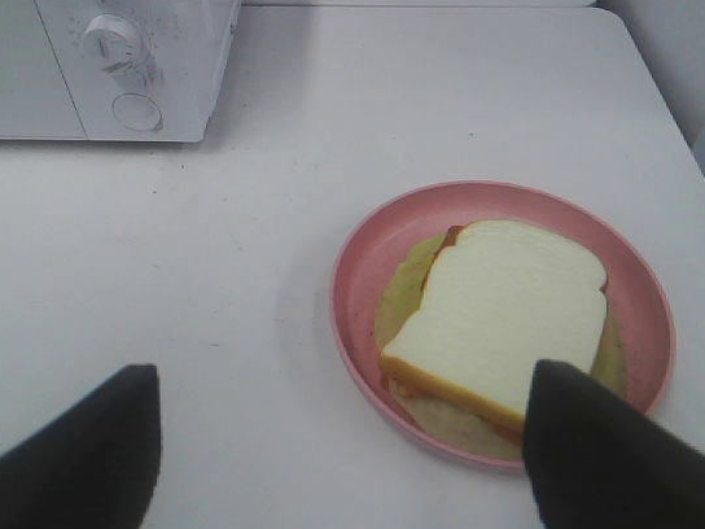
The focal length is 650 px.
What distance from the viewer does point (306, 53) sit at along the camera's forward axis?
2.057ft

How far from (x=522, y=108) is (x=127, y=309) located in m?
0.374

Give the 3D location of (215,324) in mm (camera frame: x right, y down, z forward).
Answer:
(-90, 39, 426)

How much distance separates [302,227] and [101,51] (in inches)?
7.19

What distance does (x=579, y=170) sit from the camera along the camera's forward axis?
1.717ft

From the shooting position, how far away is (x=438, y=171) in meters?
0.521

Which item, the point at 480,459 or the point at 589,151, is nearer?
the point at 480,459

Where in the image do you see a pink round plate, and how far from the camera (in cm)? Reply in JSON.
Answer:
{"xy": [357, 267], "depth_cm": 43.6}

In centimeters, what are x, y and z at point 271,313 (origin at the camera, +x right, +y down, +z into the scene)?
(-5.4, 3.2, 43.1)

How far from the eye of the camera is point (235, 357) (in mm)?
410

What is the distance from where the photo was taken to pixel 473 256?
397 millimetres

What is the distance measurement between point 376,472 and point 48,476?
302 mm

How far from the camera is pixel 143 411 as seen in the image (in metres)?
0.109

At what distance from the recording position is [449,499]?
1.161ft

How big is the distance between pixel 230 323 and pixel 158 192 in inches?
5.58

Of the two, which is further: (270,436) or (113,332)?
(113,332)

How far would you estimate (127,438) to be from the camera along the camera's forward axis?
0.335 ft

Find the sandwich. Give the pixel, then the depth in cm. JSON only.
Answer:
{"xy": [499, 311], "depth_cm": 37.2}
